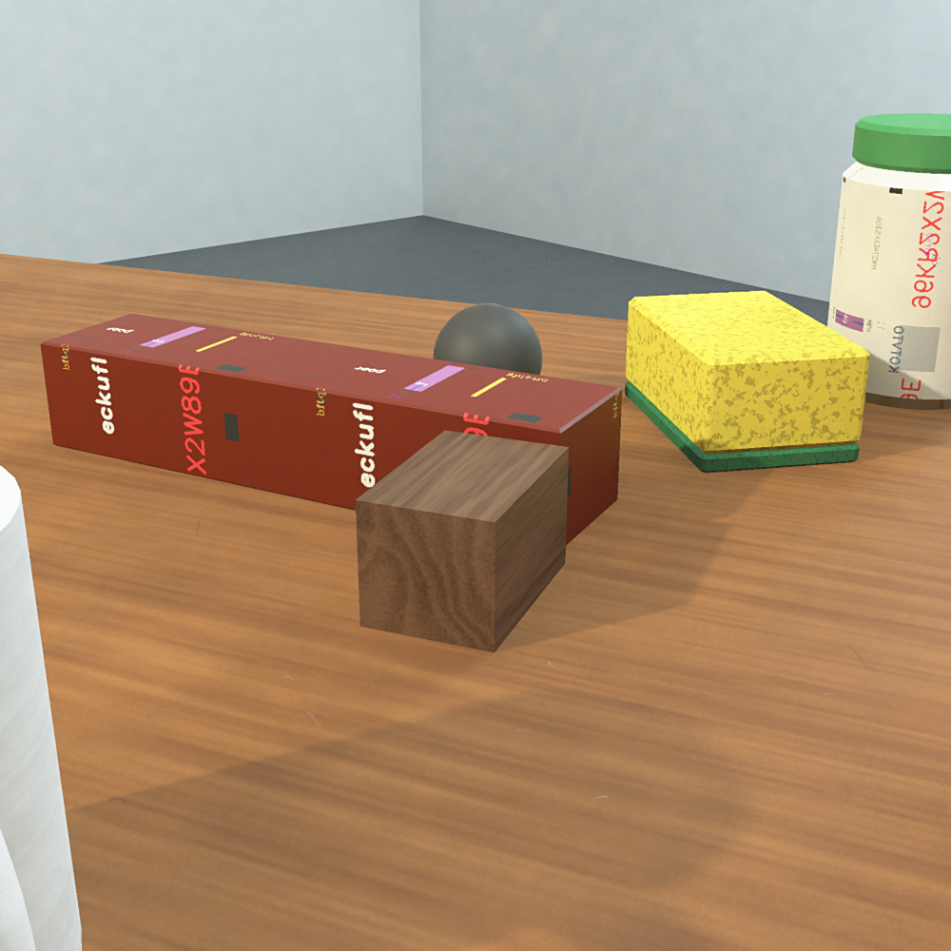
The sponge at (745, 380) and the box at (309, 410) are 13.7 cm apart.
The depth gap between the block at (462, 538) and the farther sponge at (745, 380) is 10.7 cm.
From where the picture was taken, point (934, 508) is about 39.0 cm away.
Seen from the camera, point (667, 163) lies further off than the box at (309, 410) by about 313.6 cm.
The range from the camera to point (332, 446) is 38.4 cm.
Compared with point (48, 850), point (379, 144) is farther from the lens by 398.7 cm.
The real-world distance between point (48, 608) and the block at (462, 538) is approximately 11.2 cm.
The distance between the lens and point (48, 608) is 32.9 cm.
